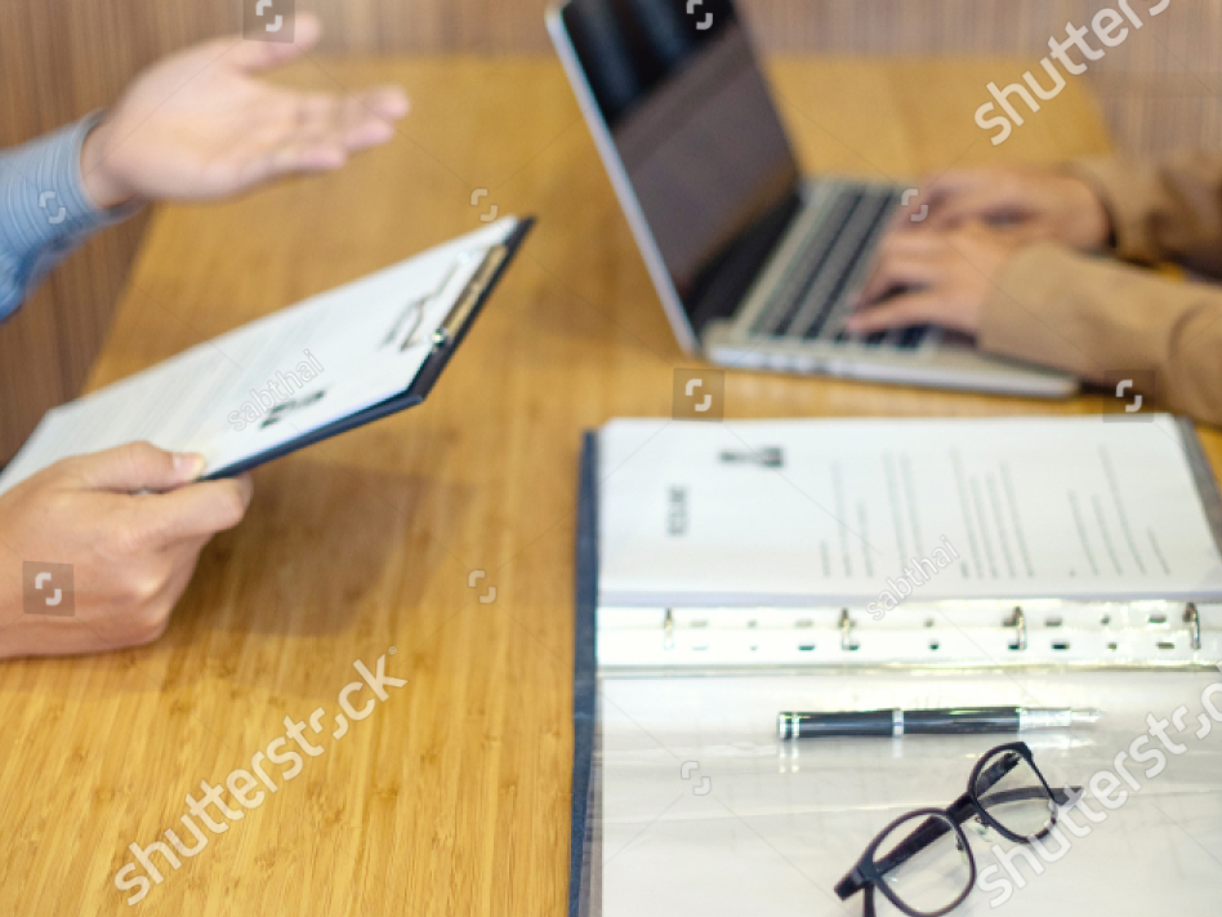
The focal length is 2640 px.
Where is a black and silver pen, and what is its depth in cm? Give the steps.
Pixel: (931, 722)
Edges: (780, 726), (1101, 715)
Apparent size = √((1101 − 780)² + (726 − 715)²) = 321 px
Real size ≈ 13.1 cm
Distance from the camera = focal length × real size / apparent size = 2640 × 13.1 / 321 = 107.7 cm
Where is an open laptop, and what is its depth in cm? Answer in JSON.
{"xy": [736, 177], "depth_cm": 150.5}
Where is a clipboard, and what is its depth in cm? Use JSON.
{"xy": [291, 368], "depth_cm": 120.3}
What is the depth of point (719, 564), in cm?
116.9
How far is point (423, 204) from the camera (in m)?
1.572
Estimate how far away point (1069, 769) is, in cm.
105.9
